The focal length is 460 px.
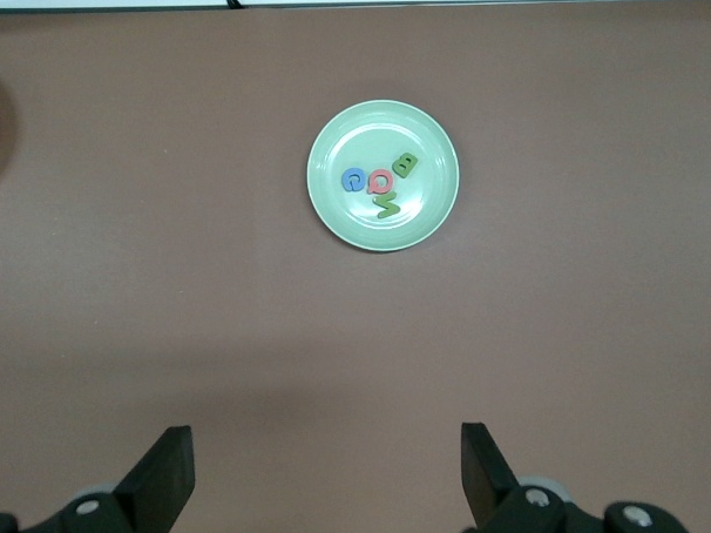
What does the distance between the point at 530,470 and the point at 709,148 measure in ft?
1.65

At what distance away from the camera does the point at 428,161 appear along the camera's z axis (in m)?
0.61

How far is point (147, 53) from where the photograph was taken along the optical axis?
2.011ft

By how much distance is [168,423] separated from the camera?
0.60 metres

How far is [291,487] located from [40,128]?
0.59 metres

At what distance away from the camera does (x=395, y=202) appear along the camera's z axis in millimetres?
607

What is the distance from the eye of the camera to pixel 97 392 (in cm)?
59.9

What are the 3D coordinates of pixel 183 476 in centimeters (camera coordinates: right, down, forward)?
(-5.4, 6.5, 14.1)

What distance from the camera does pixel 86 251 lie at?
23.80 inches

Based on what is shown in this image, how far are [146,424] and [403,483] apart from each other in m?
0.35

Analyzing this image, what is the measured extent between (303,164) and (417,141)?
0.16 m

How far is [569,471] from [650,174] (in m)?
0.42

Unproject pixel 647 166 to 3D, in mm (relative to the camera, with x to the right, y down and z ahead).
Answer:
(400, -138, 616)

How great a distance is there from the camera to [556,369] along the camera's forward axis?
60.6 centimetres

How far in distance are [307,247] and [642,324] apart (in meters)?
0.46

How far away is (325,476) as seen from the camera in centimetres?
59.8

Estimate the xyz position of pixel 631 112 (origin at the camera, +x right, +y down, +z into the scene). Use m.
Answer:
(0.380, -0.213, 0.618)

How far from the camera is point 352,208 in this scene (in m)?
0.61
